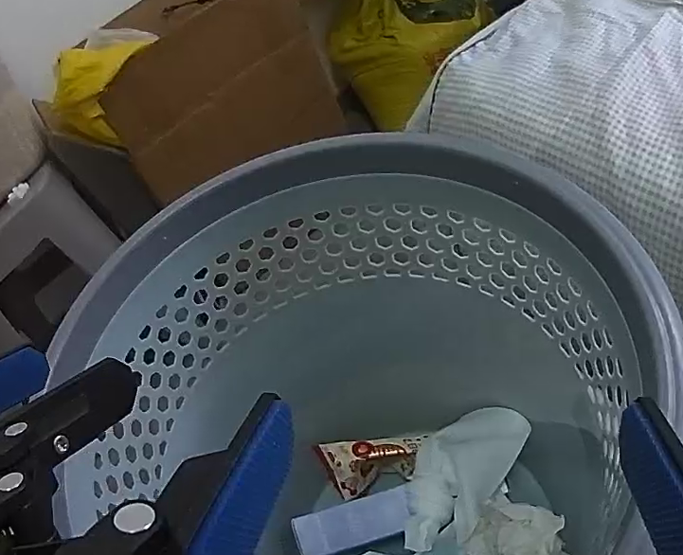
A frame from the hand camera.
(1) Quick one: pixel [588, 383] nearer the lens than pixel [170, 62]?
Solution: yes
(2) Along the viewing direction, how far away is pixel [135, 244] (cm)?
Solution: 27.4 cm
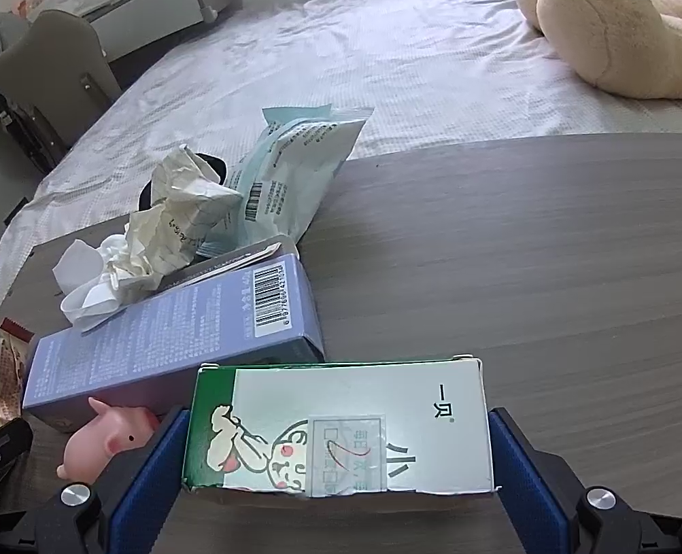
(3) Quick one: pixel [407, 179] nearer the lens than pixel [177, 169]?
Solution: no
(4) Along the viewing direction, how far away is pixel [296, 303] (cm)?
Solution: 15.4 cm
